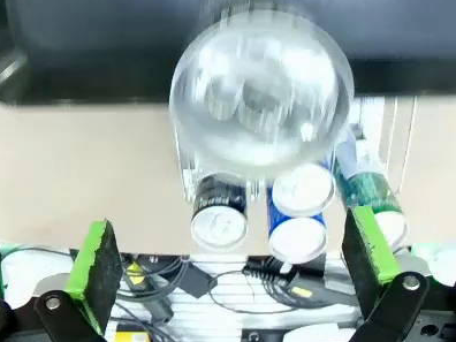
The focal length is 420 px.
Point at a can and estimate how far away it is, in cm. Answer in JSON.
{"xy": [218, 219], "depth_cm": 36.3}
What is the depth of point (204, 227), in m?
0.368
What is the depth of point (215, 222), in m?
0.364
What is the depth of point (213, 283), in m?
0.756
